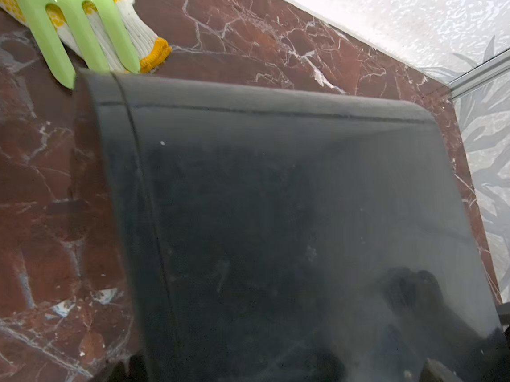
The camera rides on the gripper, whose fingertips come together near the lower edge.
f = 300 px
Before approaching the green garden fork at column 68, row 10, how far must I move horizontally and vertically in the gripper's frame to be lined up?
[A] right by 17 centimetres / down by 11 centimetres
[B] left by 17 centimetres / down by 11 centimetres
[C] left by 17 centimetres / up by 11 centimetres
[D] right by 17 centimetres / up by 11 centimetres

C

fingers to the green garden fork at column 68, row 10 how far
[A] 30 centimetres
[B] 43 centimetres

A

